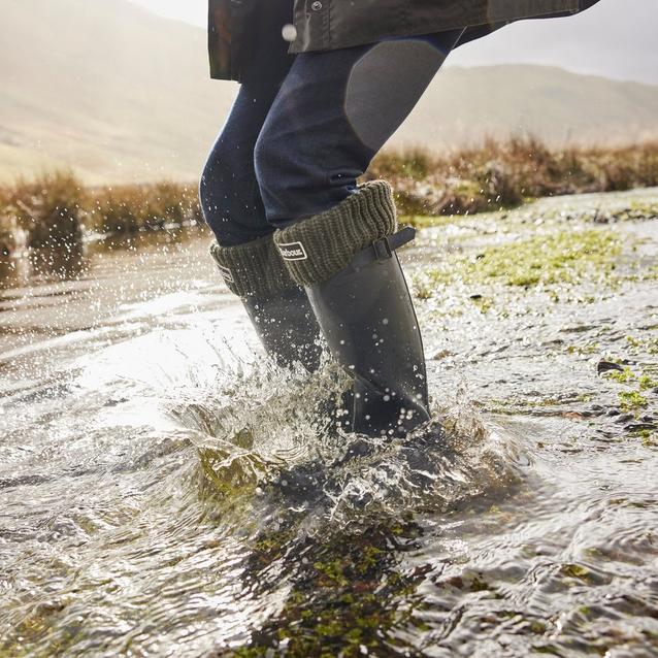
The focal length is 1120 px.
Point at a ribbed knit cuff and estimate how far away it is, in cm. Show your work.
Pixel: (337, 233)
Opposite edges: (287, 266), (392, 197)
Apparent size = sqrt((392 - 287)^2 + (266 - 197)^2) = 126 px
Actual size ≈ 16.7 cm
Depth = focal length * actual size / apparent size = 1120 * 16.7 / 126 = 148.4 cm
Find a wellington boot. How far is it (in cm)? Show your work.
Pixel: (376, 339)
Opposite edges: (362, 251), (393, 434)
Apparent size = sqrt((393 - 362)^2 + (434 - 251)^2) = 186 px
Actual size ≈ 25.4 cm
Depth = focal length * actual size / apparent size = 1120 * 25.4 / 186 = 152.9 cm
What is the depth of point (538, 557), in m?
1.243
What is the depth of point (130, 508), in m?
1.515
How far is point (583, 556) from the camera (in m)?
1.234
